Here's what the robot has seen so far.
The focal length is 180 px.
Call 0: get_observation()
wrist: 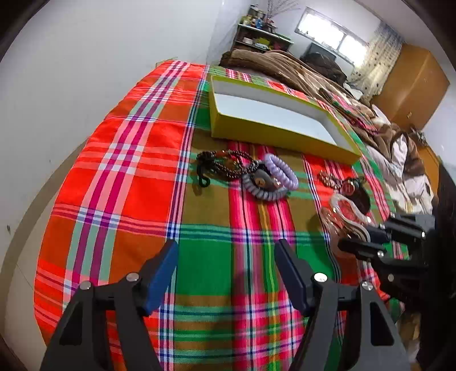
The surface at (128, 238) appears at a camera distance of 0.12 meters.
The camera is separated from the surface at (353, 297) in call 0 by 0.06 meters.
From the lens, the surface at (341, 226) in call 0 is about 0.15 meters away.
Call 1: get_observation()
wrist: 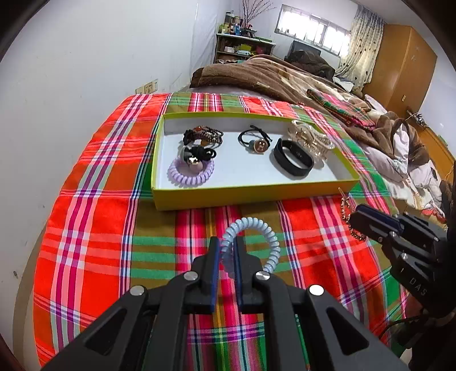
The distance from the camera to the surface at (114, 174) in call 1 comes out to 0.19 meters.
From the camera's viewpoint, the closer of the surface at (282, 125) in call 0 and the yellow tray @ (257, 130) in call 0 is the yellow tray @ (257, 130) in call 0.
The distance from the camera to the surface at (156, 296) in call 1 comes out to 0.07 meters.
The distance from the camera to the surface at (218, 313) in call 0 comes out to 0.11 meters.
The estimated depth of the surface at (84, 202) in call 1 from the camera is 0.16 meters.
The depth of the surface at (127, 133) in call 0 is 0.17 meters.
